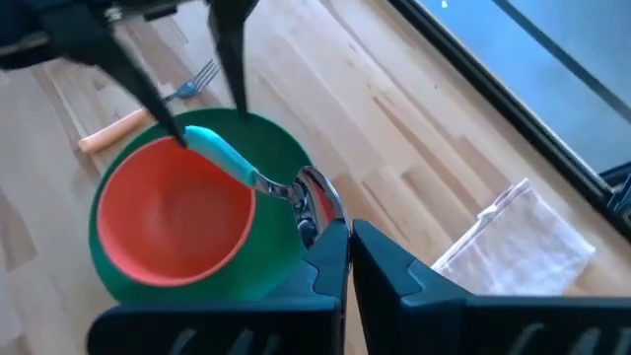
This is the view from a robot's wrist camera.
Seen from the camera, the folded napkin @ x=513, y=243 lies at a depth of three hundred eighty-nine millimetres.
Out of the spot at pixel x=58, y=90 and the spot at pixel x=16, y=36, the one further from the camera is the spot at pixel x=58, y=90.
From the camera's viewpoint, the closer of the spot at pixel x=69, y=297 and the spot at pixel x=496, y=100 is the spot at pixel x=69, y=297.
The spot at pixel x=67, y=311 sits three hundred forty-two millimetres from the camera.
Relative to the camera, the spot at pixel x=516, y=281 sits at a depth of three hundred seventy-four millimetres.
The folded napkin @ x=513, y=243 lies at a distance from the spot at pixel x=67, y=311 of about five hundred fifteen millimetres.
